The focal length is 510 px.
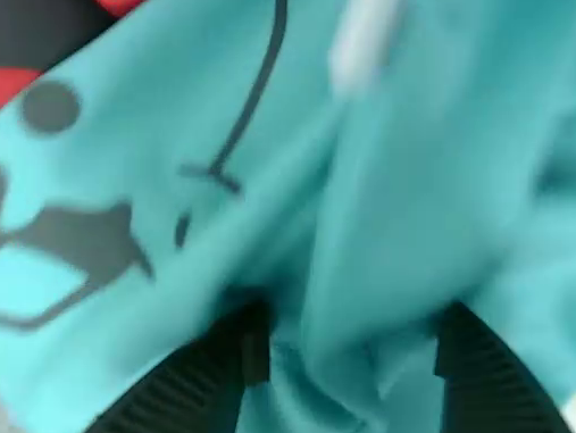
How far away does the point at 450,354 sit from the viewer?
4.20 inches

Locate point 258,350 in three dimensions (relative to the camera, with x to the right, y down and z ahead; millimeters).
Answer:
(-7, 31, 117)

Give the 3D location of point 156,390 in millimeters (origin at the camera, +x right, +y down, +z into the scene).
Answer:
(-25, 33, 96)

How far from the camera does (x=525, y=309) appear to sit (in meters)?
0.127

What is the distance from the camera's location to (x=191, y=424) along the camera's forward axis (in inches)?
3.53

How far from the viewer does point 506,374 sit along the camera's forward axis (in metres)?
0.098

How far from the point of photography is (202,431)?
8.9 centimetres

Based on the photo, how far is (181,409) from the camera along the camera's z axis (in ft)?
0.303

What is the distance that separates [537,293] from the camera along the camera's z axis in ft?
0.415

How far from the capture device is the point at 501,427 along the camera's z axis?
0.085m

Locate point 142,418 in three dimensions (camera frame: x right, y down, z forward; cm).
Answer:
(-2.5, 3.5, 8.9)

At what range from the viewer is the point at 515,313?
0.128 meters
